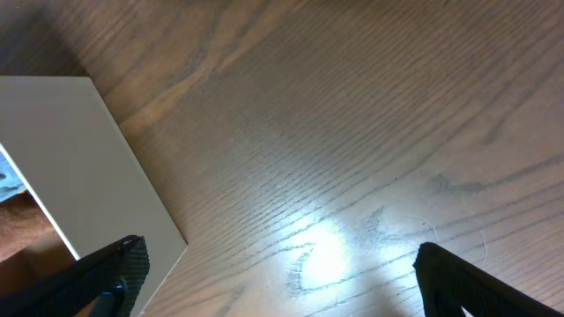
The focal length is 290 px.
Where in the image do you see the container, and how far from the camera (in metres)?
(79, 151), 0.209 metres

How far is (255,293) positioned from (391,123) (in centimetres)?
21.6

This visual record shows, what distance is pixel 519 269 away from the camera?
262mm

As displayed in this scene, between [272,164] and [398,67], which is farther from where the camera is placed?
[272,164]

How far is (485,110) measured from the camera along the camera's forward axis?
0.754 feet

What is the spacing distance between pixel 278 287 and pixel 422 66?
245mm

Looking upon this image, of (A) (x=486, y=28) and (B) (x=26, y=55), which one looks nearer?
(A) (x=486, y=28)

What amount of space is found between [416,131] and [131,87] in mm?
250

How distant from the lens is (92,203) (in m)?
0.198

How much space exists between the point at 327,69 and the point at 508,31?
0.449 feet

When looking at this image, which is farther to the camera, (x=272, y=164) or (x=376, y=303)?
(x=376, y=303)

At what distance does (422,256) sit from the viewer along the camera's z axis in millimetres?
94

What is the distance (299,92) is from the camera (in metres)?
0.241

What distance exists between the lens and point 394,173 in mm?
250

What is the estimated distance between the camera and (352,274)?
280 millimetres

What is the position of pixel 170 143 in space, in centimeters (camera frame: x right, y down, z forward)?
(-10.0, -1.2, 26.3)

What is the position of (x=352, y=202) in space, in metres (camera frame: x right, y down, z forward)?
(0.066, 0.042, 0.261)

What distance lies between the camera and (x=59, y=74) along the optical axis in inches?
10.05
